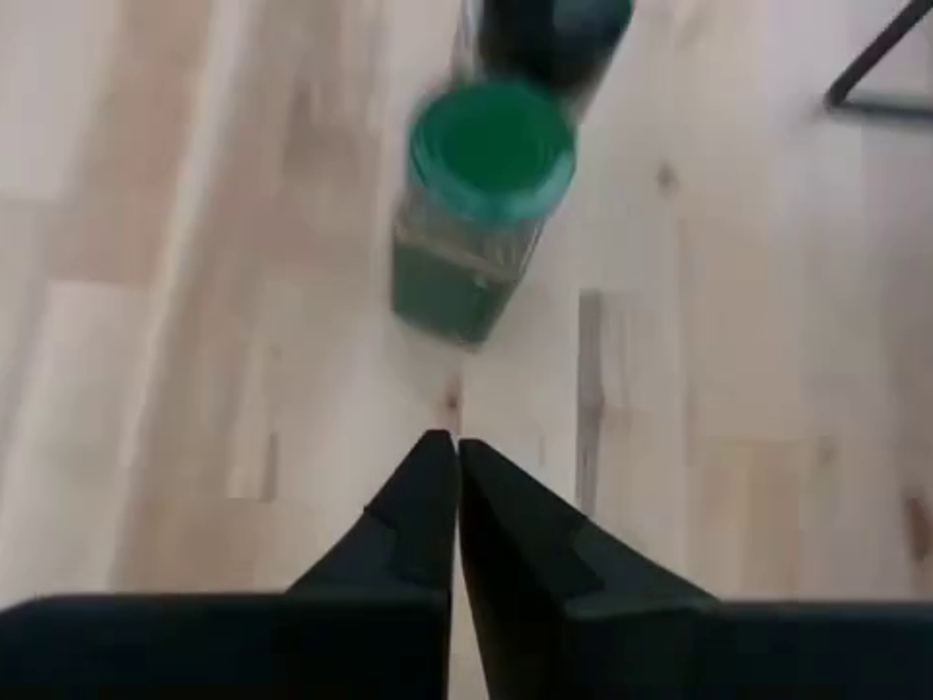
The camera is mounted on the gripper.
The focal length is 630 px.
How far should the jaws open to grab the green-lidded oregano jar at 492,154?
Close to 3.9 centimeters.
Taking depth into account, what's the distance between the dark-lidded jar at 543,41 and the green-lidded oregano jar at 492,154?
It's about 4.1 centimeters.
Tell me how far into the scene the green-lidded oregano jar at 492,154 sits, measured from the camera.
I'd say 16.3 centimeters.
